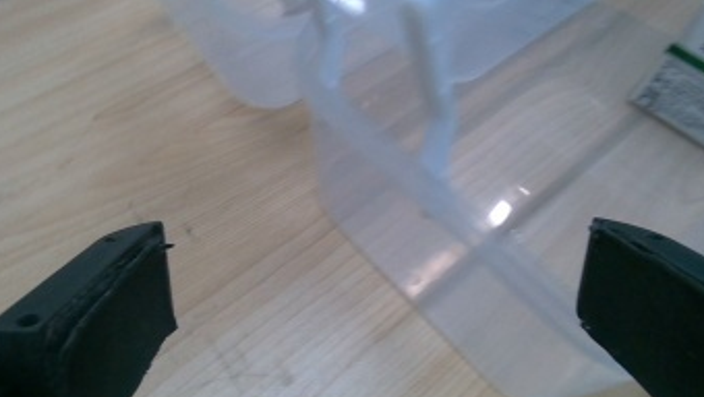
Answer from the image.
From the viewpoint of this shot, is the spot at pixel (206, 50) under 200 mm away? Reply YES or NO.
NO
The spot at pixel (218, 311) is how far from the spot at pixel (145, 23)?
254 mm
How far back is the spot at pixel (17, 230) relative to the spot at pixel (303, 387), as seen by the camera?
38 mm
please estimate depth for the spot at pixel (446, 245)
256 mm
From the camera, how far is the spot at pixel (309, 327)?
227 mm
